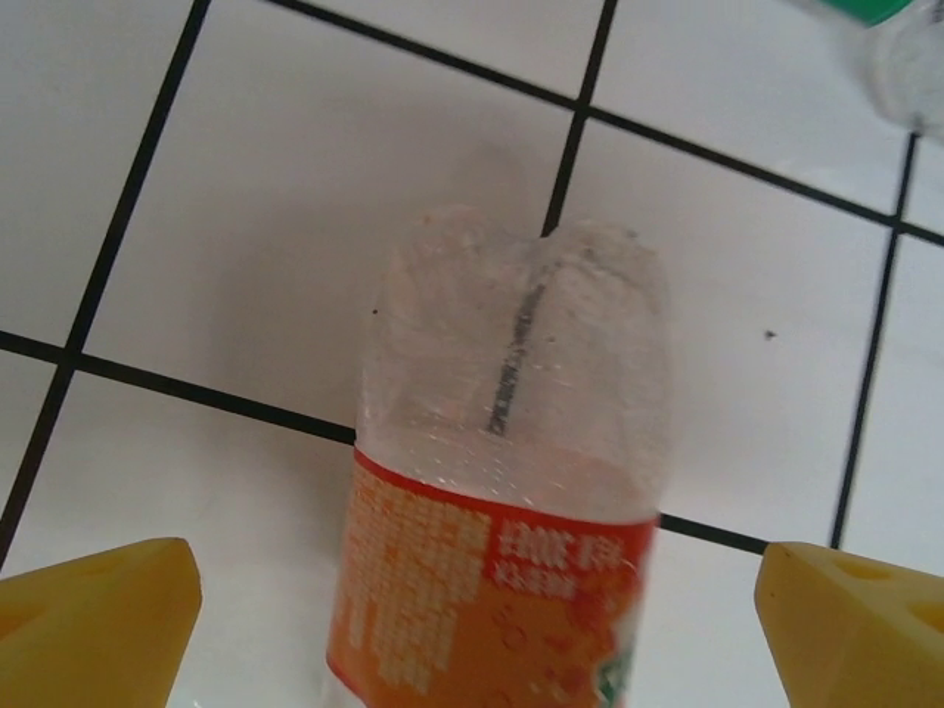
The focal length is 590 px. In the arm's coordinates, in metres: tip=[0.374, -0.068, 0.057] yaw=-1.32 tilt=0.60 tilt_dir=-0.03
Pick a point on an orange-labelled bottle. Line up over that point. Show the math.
Orange-labelled bottle: pixel (509, 384)
Spot straight below the gripper: (477, 569)
Error right in the image ≈ 0.007 m
Error up in the image ≈ 0.031 m
Image right, in the arm's axes = (cos(yaw), sin(yaw)) = (cos(-1.32), sin(-1.32)) = (0.248, -0.969)
Image up, in the arm's axes = (-sin(yaw), cos(yaw)) = (0.969, 0.248)
Move = error right · image right + error up · image up = 0.007 · (0.248, -0.969) + 0.031 · (0.969, 0.248) = (0.032, 0.001) m
Goal = tip + move = (0.374, -0.068) + (0.032, 0.001) = (0.406, -0.067) m
Length of the move = √(0.032² + 0.001²) = 0.032 m
Lined up before the move (within 0.02 m)? 0.032 ≥ 0.02, so no
